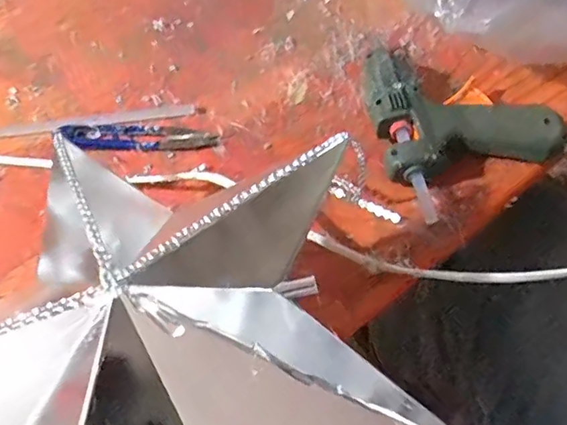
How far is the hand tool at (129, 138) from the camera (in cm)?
37.4
